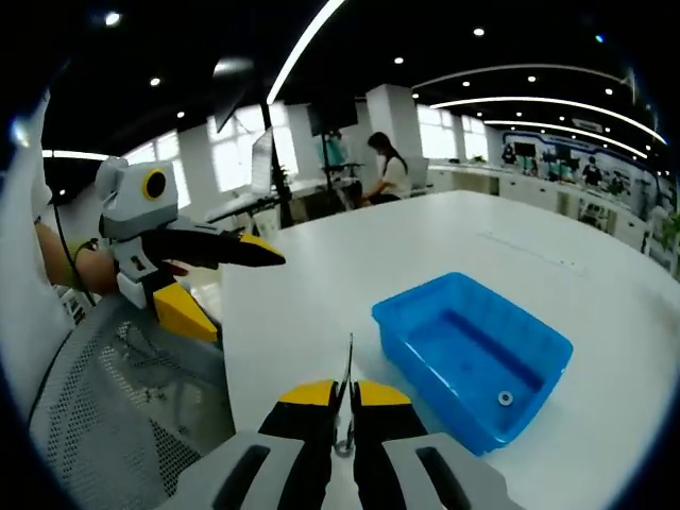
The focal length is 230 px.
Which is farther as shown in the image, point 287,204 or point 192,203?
point 192,203

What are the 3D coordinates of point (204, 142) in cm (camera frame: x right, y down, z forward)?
(-254.4, -237.3, 302.1)

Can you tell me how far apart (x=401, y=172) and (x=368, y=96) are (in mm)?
2846

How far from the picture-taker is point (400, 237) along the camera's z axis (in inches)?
19.88

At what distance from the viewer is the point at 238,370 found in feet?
0.711

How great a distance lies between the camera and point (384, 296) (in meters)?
0.310

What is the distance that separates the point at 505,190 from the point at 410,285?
2666 mm

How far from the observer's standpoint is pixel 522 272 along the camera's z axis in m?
0.300

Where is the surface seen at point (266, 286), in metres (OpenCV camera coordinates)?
(-0.138, 0.025, 0.384)

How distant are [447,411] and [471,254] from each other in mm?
339

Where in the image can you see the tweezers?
[349,361]

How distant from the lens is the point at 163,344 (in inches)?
6.55

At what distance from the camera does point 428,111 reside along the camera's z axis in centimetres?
408.6

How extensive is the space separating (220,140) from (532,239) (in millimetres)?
4525

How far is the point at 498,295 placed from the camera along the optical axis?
0.184 m

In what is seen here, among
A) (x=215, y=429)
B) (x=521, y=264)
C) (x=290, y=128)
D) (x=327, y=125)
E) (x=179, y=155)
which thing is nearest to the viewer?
(x=215, y=429)

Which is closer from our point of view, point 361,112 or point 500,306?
point 500,306

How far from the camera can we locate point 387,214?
0.710 metres
